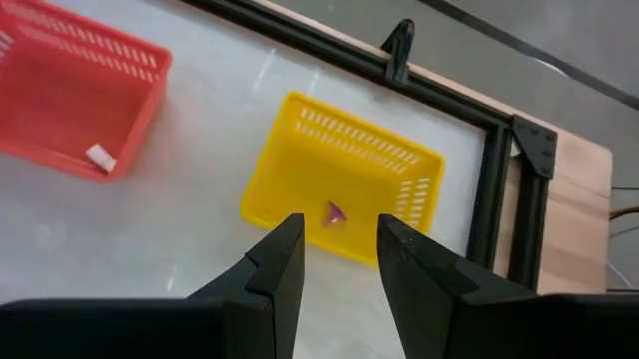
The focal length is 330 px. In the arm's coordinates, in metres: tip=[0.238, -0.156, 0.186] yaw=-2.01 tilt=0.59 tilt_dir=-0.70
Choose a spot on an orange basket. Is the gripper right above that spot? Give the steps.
Orange basket: pixel (74, 85)
Spot straight below the gripper: (293, 243)
Offset right in the picture ≈ -0.197 m
Offset up in the picture ≈ 0.135 m
Picture right, in the arm's axes = (cos(yaw), sin(yaw)) = (cos(-2.01), sin(-2.01)) = (-0.425, -0.905)
Picture up, in the arm's axes = (-sin(yaw), cos(yaw)) = (0.905, -0.425)
Move = offset right * picture right + offset up * picture up = -0.197 * (-0.425, -0.905) + 0.135 * (0.905, -0.425) = (0.206, 0.121) m
New position = tip + move = (0.238, -0.156) + (0.206, 0.121) = (0.444, -0.035) m
Length of the move = sqrt(0.206^2 + 0.121^2) = 0.239 m
Lined up (within 0.02 m)? 0.239 >= 0.02, so no
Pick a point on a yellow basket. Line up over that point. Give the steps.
Yellow basket: pixel (343, 184)
Spot straight below the gripper: (293, 243)
Offset right in the picture ≈ 0.049 m
Offset up in the picture ≈ 0.056 m
Picture right, in the arm's axes = (cos(yaw), sin(yaw)) = (cos(-2.01), sin(-2.01)) = (-0.425, -0.905)
Picture up, in the arm's axes = (-sin(yaw), cos(yaw)) = (0.905, -0.425)
Move = offset right * picture right + offset up * picture up = 0.049 * (-0.425, -0.905) + 0.056 * (0.905, -0.425) = (0.030, -0.068) m
New position = tip + move = (0.238, -0.156) + (0.030, -0.068) = (0.268, -0.224) m
Length of the move = sqrt(0.030^2 + (-0.068)^2) = 0.074 m
Already lined up (within 0.02 m)? 0.074 >= 0.02, so no
